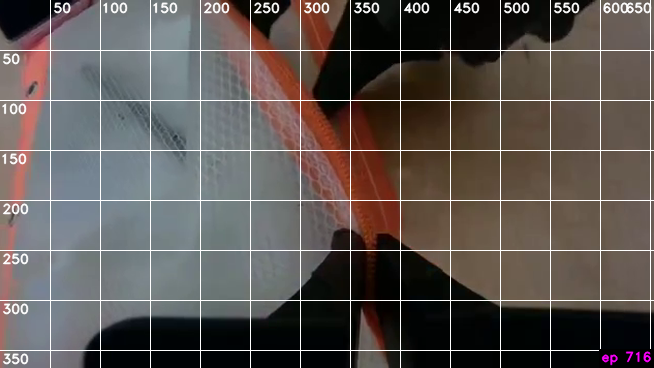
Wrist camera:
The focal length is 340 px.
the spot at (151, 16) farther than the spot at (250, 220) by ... 0.065 m
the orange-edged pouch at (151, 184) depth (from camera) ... 0.191 m
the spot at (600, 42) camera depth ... 0.202 m
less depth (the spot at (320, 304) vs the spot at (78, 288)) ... the spot at (320, 304)
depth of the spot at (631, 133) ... 0.178 m
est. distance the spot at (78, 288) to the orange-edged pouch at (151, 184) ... 0.073 m
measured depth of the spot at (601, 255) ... 0.159 m
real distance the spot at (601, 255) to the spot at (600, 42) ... 0.133 m
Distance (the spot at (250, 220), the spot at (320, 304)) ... 0.095 m
